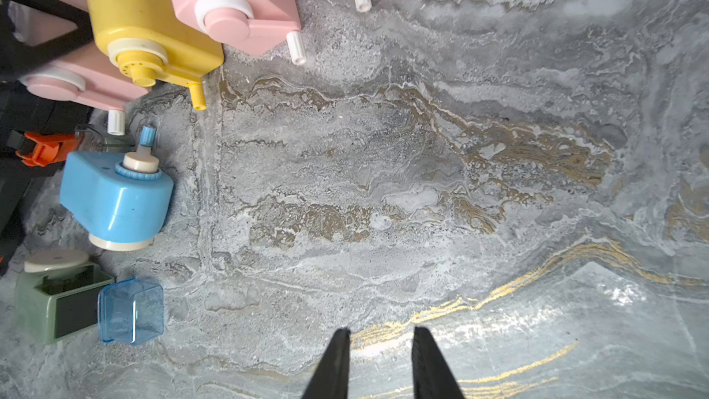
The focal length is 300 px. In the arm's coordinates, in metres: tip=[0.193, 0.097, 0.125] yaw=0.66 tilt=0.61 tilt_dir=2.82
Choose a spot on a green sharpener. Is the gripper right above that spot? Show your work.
Green sharpener: pixel (51, 307)
Where the gripper would land: (447, 261)
Offset right in the image ≈ -0.376 m
Offset up in the image ≈ -0.067 m
Image right, in the arm's axes = (cos(yaw), sin(yaw)) = (cos(0.66), sin(0.66)) = (0.790, 0.613)
Image up, in the arm's axes = (-sin(yaw), cos(yaw)) = (-0.613, 0.790)
Move = offset right * image right + offset up * image up = -0.376 * (0.790, 0.613) + (-0.067) * (-0.613, 0.790) = (-0.256, -0.283) m
New position = tip + move = (0.193, 0.097) + (-0.256, -0.283) = (-0.063, -0.186) m
Length of the move = sqrt((-0.256)^2 + (-0.283)^2) = 0.382 m
Lined up (within 0.02 m)? 0.382 >= 0.02, so no
